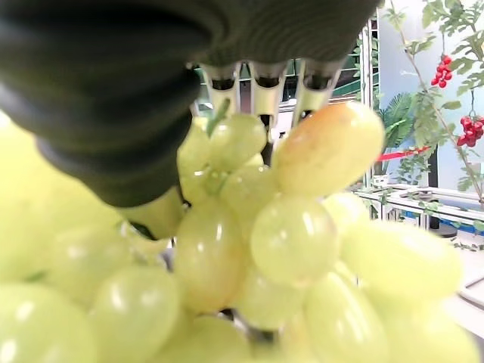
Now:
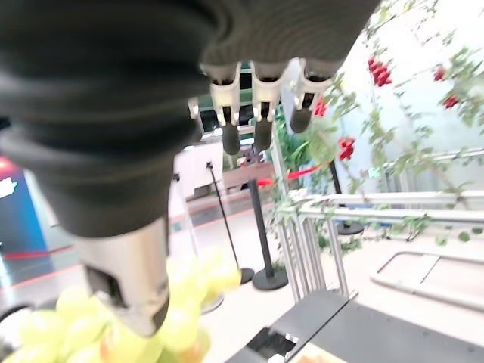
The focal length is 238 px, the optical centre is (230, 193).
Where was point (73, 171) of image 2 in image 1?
moved
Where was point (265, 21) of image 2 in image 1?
on the gripper
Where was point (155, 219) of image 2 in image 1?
moved
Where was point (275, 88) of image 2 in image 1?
moved
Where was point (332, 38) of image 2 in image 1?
on the gripper
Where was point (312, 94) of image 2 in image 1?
moved
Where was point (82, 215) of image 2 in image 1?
moved
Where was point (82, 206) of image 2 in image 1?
moved
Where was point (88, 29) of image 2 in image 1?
on the gripper
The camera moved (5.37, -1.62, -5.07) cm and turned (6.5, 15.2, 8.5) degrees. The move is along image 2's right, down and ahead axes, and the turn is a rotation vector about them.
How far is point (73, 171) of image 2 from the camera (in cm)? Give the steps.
Match in image 1: it moved, so can't triangulate
Depth by eye: about 9.7 cm
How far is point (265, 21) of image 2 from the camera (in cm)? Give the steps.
Match in image 1: it moves with the camera, so can't triangulate
Depth by eye: about 6.5 cm
